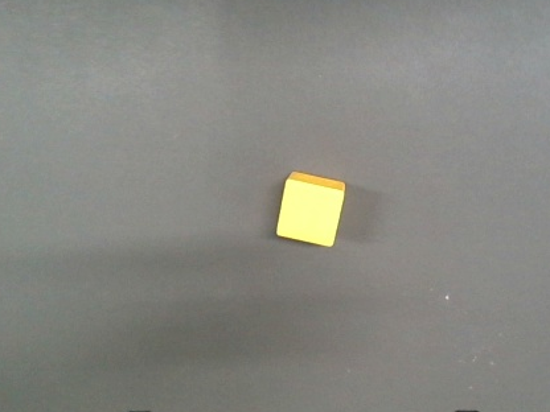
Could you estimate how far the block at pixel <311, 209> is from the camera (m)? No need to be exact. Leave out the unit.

0.43

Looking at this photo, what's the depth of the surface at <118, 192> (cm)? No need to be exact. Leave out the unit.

51

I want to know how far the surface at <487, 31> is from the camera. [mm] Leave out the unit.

434

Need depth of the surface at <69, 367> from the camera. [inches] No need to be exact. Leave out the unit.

22

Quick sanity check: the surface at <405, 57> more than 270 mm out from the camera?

yes

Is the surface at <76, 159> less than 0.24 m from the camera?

no

